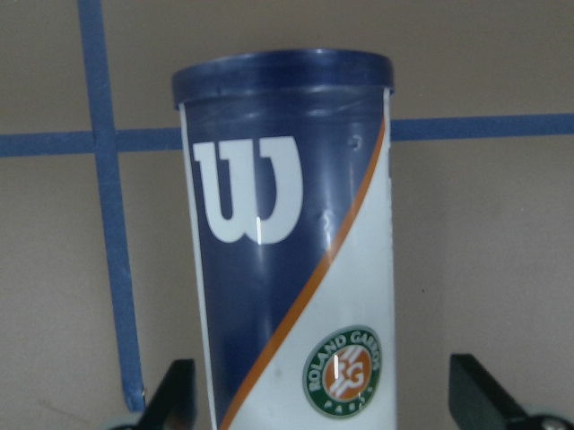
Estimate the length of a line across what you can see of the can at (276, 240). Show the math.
Actual span ≈ 6.7 cm
Endpoints: (193, 241), (391, 239)
Apparent span = √((391 - 193)² + (241 - 239)²) = 198 px
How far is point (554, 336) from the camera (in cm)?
21.4
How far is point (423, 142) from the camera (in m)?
0.195
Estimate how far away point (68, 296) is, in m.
0.197
